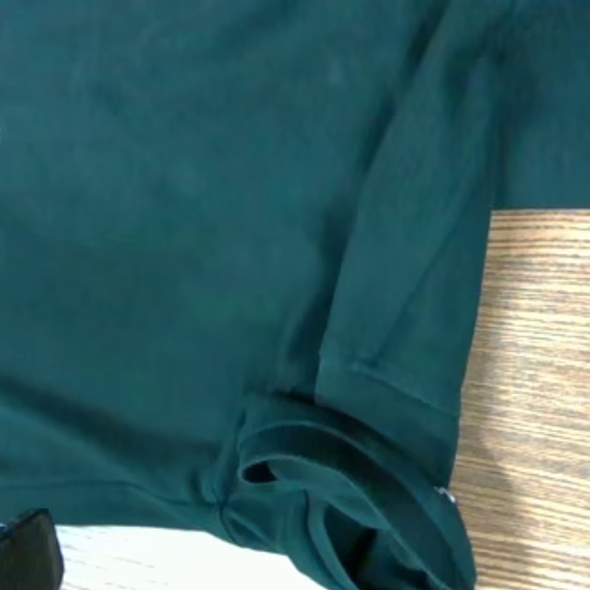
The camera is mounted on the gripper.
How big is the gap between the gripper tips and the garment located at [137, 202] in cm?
approximately 24.3 cm
